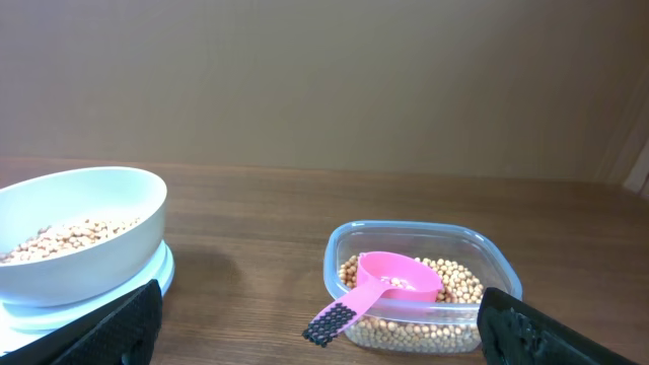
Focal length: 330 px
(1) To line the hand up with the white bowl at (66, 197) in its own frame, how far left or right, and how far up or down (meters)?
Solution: It's 0.281 meters left and 0.092 meters down in the gripper's frame.
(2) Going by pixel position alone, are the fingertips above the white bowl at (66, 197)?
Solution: No.
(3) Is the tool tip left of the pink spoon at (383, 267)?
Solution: yes
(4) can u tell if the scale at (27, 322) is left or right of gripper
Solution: Left, that's it.
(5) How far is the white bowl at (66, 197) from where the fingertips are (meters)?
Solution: About 0.384 meters.
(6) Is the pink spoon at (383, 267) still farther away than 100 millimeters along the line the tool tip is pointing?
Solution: yes
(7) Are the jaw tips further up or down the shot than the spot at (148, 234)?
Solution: In the shot, the jaw tips appear further down.
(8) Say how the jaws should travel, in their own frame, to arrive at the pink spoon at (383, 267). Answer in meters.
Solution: The TCP reaches the pink spoon at (383, 267) after a tool-frame translation of 0.060 meters right, 0.139 meters down and 0.188 meters forward.
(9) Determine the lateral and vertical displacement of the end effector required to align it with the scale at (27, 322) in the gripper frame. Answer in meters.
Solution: To line the gripper up with the scale at (27, 322) in its own frame, it should move 0.235 meters left and 0.139 meters down.
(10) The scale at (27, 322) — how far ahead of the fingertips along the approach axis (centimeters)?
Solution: 11.6 centimeters or so.
